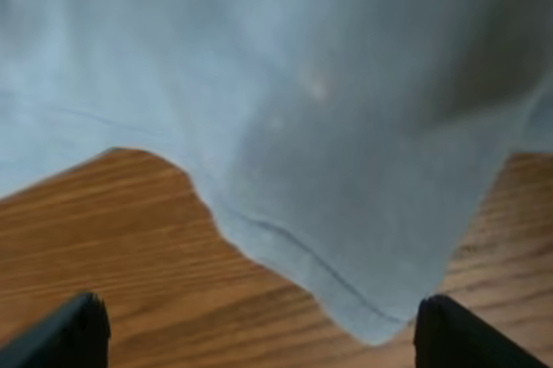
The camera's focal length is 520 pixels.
Relative to where the gripper currently aims, the cloth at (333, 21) lies 0.021 m right and 0.038 m up.
The camera is separated from the cloth by 0.148 m.
